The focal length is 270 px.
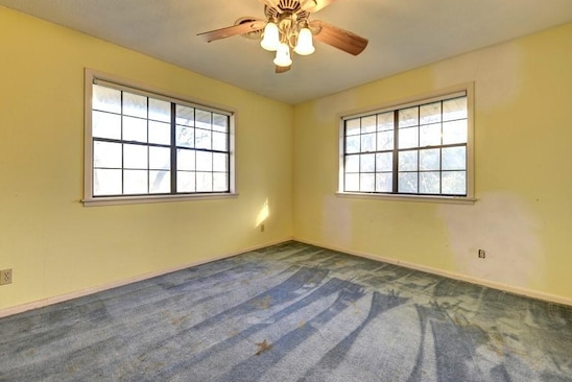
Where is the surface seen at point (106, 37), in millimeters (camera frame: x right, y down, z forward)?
(-1839, -1584, 2698)

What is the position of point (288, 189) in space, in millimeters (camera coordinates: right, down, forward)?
(42, -39, 5045)

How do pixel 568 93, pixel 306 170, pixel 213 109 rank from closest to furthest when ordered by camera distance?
1. pixel 568 93
2. pixel 213 109
3. pixel 306 170

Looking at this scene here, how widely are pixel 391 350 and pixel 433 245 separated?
194cm

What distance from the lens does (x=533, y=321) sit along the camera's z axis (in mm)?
2305

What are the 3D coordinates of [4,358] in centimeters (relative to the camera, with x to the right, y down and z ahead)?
(-185, 110, 177)

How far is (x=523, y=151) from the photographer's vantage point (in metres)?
2.81

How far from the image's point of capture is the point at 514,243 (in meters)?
2.89

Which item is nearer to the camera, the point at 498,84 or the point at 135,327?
the point at 135,327

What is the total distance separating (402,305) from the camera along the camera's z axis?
102 inches

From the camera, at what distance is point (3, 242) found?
89.7 inches

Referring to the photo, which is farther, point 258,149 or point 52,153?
point 258,149

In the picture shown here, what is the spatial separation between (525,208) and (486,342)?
62.0 inches

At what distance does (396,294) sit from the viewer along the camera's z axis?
282 cm

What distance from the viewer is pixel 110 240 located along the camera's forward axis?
2.89 meters

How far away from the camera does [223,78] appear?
12.3 ft

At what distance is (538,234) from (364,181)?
2044 millimetres

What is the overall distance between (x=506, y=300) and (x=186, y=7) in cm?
400

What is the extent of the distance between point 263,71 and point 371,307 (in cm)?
301

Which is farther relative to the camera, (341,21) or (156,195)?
(156,195)

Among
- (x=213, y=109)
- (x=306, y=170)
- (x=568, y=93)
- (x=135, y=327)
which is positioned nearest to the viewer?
(x=135, y=327)

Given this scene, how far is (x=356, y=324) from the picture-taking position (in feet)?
7.40

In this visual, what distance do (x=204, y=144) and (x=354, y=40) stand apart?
8.23 ft
